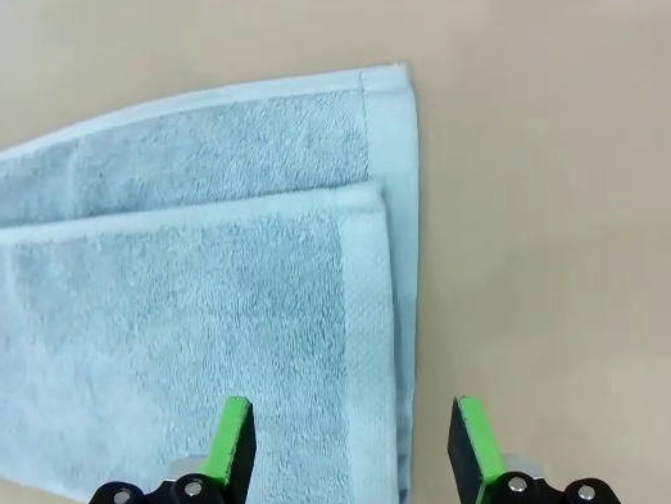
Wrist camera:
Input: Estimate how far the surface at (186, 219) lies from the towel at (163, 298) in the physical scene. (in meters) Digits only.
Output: 0.036
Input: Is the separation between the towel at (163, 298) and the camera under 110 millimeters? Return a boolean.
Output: False
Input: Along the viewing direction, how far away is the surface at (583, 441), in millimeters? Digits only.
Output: 168
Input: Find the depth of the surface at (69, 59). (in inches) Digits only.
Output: 7.3
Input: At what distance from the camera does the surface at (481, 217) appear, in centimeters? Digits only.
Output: 16.5
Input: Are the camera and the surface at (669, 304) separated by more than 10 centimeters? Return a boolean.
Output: True
